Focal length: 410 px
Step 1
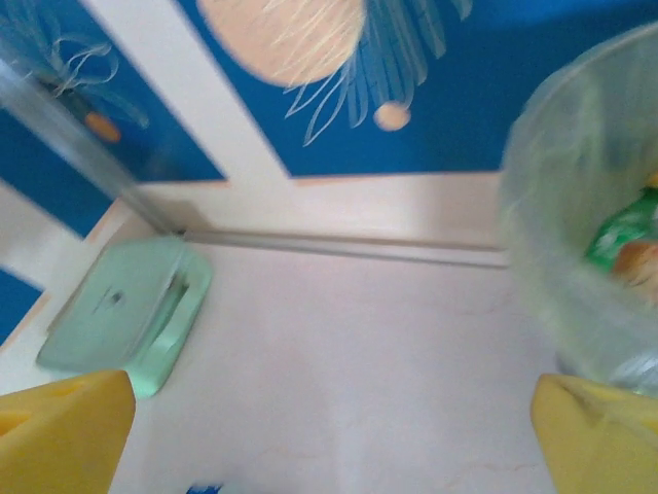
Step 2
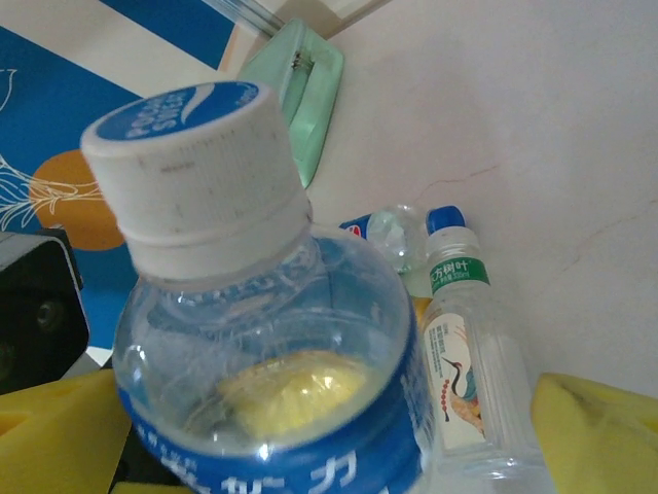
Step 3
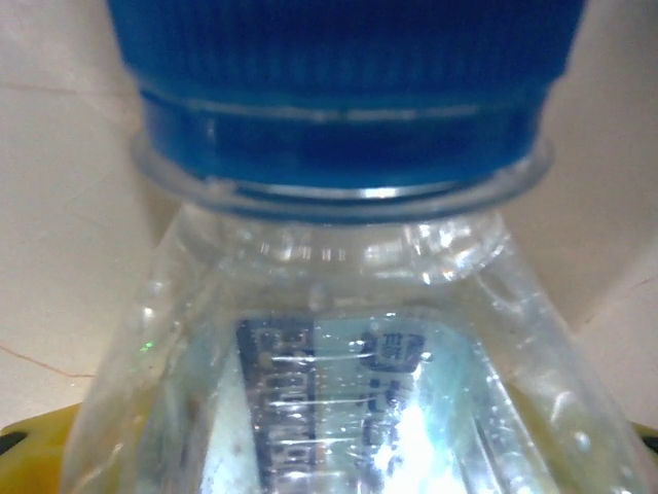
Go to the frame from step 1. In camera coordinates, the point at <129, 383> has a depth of 9.3 centimeters.
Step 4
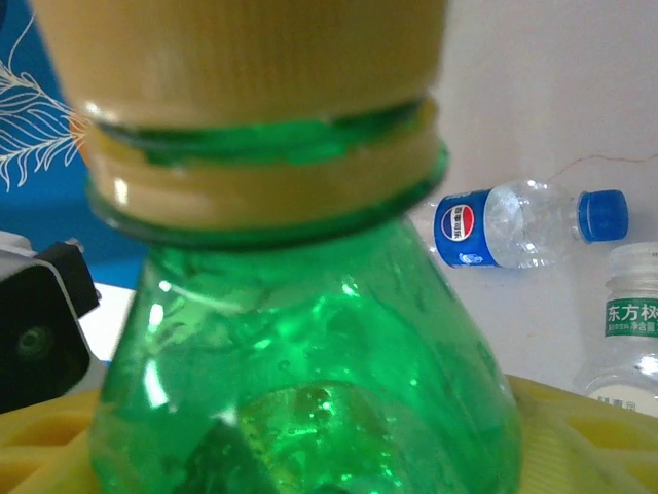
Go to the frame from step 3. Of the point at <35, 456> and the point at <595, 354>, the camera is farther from the point at <595, 354>.
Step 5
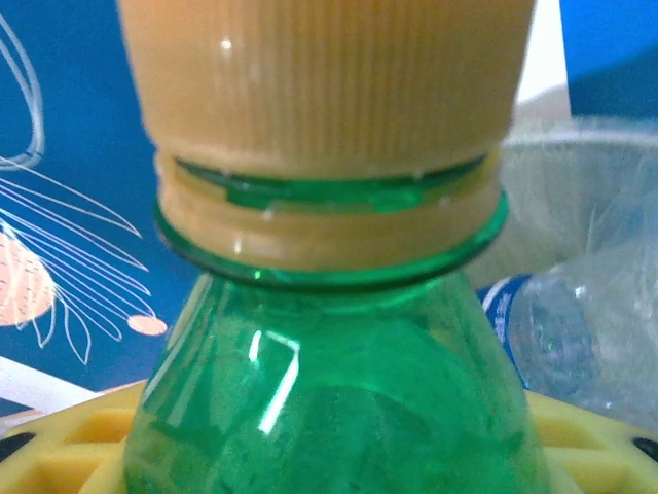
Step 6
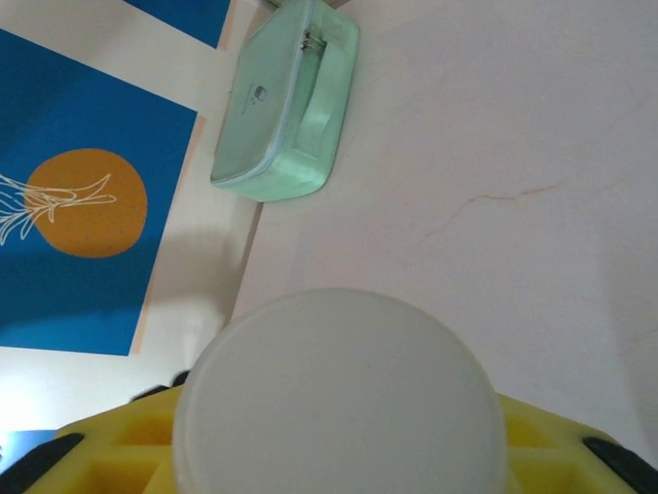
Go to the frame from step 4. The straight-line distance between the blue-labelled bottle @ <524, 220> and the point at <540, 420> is 20.8 centimeters.
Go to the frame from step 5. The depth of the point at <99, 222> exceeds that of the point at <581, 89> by 7.5 centimeters.
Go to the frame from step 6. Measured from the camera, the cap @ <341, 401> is 6.1 centimeters away.
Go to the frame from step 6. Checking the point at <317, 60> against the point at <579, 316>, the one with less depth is the point at <579, 316>.
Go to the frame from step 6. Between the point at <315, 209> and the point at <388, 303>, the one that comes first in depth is the point at <388, 303>.
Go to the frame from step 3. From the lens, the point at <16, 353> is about 7.9 centimeters away.
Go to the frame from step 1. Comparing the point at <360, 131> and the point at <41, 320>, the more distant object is the point at <41, 320>.
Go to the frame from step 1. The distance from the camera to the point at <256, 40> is 41.6 centimeters.
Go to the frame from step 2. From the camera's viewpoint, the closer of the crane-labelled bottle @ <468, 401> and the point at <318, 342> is the point at <318, 342>.
